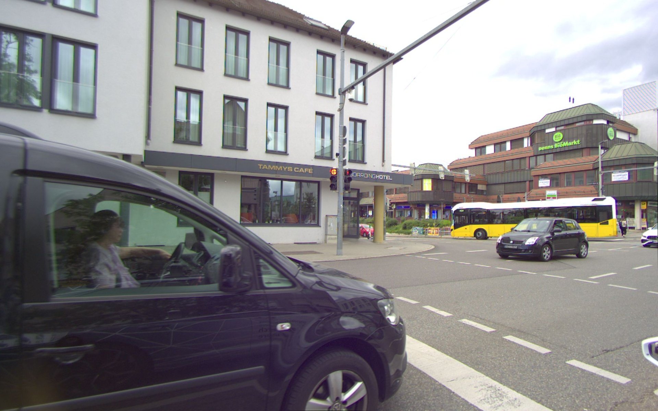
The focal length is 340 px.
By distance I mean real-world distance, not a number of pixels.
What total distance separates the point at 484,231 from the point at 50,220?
1259 inches

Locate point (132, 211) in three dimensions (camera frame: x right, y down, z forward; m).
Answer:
(-1.01, 0.02, 1.71)

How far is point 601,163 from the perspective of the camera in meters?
37.0

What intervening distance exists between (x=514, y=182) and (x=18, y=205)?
5929 centimetres

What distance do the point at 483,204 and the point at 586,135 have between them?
25577mm

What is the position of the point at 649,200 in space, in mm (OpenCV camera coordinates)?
(34145, -786, 36256)

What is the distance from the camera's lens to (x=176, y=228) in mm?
1719

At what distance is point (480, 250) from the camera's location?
14.2 metres

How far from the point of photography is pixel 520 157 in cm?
5206

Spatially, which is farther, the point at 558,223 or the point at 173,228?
the point at 558,223

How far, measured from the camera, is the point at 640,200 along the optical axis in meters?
35.1

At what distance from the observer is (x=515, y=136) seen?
5468 centimetres

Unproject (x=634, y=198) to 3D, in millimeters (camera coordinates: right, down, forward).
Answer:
(31836, -924, 35421)

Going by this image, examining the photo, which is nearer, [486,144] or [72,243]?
[72,243]

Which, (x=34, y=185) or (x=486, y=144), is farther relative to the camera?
(x=486, y=144)

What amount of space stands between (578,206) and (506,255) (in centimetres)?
2141

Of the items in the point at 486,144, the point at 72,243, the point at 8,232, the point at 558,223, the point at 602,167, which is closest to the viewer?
the point at 8,232

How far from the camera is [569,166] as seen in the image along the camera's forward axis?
133 ft

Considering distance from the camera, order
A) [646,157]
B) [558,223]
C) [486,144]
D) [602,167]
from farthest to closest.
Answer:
[486,144], [602,167], [646,157], [558,223]

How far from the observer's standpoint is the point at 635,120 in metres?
50.3

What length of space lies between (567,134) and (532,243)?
142ft

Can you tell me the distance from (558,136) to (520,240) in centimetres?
4358

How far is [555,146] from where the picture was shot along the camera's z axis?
47.0 m
